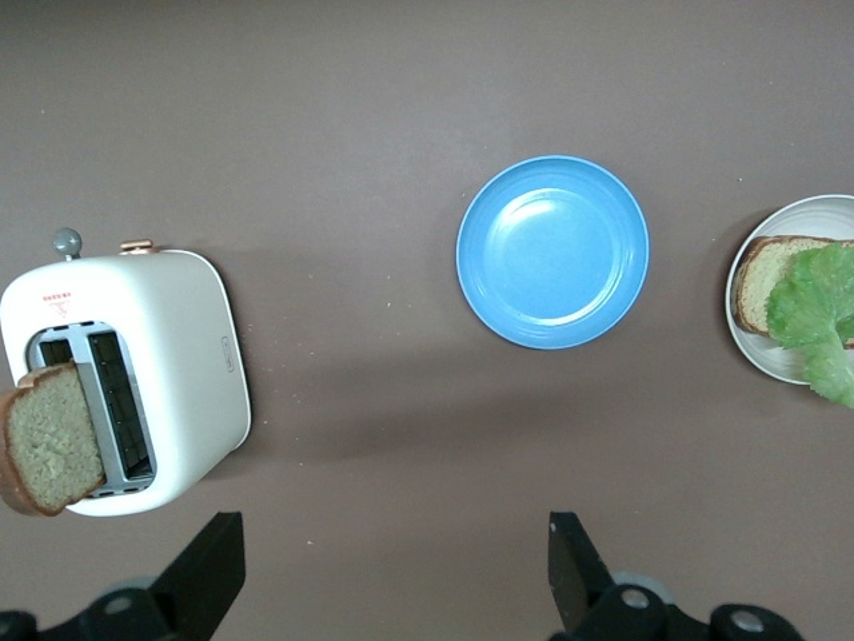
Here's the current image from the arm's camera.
How much should the end effector move right or left, up or down, and forward or back to get to the toaster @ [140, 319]?
A) 22.5cm left / 4.5cm down / 25.5cm forward
B) 22.5cm right / 4.5cm down / 25.5cm forward
C) 22.5cm right / 4.5cm up / 25.5cm forward
D) 22.5cm left / 4.5cm up / 25.5cm forward
D)
The gripper must shift which way to line up with the blue plate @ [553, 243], left or right?
A) right
B) left
A)
From the gripper's perspective, how far above or below its aim is the blue plate?
A) 11.5cm down
B) 11.5cm up
B)
Distance from the jaw tips to the blue plate along the approach axis?
A) 39.3cm
B) 12.9cm
C) 7.4cm
D) 22.6cm
A)
